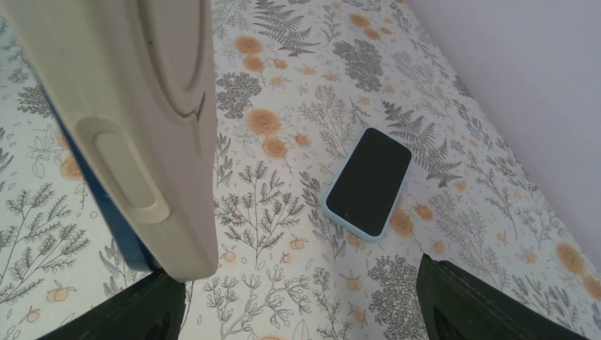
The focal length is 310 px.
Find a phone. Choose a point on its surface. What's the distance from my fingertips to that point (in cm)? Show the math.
Where the fingertips would meet: at (308, 281), depth ~ 9.5 cm
Phone: at (361, 195), depth ~ 34.8 cm
Ahead = object depth - fingertip depth = 34.8 - 9.5 = 25.3 cm
Right of the fingertips ~ 6.6 cm
Down from the fingertips ~ -0.8 cm
Straight-line distance = sqrt(ahead**2 + right**2 + down**2) = sqrt(25.3**2 + 6.6**2 + (-0.8)**2) = 26.2 cm
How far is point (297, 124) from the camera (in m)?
0.395
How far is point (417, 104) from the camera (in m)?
0.481
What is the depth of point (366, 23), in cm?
56.7
